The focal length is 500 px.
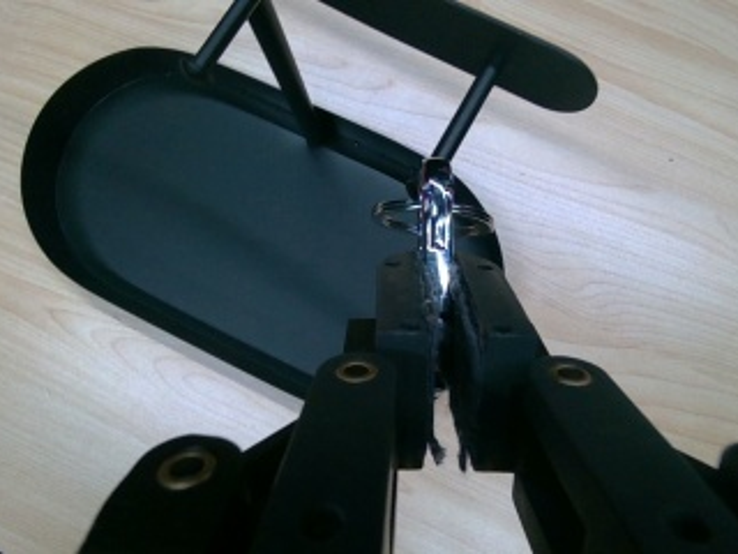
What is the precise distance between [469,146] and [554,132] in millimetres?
55

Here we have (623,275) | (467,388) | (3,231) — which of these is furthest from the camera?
(3,231)

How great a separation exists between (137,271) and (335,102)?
165mm

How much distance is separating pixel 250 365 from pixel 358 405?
25.0 centimetres

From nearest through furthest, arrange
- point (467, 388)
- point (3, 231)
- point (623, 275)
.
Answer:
point (467, 388), point (623, 275), point (3, 231)

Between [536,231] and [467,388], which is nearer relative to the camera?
[467,388]

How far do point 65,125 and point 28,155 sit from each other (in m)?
0.030

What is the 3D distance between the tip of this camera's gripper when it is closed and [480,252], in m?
0.202

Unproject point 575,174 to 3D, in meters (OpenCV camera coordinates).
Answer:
(0.131, -0.065, 0.310)

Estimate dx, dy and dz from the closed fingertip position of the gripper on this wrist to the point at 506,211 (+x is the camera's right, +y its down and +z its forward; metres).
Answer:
(0.072, -0.050, 0.198)

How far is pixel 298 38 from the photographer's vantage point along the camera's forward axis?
33.0cm

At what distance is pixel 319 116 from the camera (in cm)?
29.6

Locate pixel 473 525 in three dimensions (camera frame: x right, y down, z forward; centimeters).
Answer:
(6.2, 14.6, 29.0)

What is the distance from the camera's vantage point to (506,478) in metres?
0.291

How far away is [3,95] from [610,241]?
1.330ft

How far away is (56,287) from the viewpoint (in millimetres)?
324

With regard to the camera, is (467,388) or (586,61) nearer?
(467,388)

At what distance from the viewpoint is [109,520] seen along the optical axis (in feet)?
0.171

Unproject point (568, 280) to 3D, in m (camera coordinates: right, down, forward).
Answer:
(0.123, 0.002, 0.302)

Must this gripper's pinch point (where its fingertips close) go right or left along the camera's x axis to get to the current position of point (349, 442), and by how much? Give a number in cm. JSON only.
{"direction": "left", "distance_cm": 1.7}

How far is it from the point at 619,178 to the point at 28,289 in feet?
1.247

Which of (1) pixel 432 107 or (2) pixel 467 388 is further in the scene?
(1) pixel 432 107

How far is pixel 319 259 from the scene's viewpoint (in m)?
0.313

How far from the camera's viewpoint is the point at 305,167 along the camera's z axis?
319mm

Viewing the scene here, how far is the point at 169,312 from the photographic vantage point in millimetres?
315

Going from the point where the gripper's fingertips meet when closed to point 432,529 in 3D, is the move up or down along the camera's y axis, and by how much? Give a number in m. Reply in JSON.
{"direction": "down", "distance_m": 0.140}

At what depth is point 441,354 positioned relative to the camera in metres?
0.095
